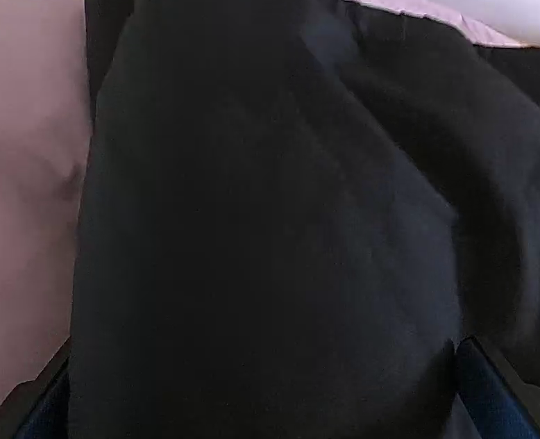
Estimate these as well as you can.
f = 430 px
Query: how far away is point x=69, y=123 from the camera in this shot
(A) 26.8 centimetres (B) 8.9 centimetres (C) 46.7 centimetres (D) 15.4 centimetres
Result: (D)
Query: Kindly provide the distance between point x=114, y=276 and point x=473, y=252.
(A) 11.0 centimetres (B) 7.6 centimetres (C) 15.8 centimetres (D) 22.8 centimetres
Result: (A)
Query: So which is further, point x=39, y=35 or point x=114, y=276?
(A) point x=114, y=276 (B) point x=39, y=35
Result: (B)
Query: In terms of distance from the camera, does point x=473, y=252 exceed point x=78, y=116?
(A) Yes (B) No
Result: (B)
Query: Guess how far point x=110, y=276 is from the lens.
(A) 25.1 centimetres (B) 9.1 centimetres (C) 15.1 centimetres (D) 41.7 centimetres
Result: (B)
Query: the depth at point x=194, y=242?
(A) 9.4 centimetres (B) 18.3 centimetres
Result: (A)
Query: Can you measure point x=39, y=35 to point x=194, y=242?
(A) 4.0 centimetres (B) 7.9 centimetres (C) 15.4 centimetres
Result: (C)
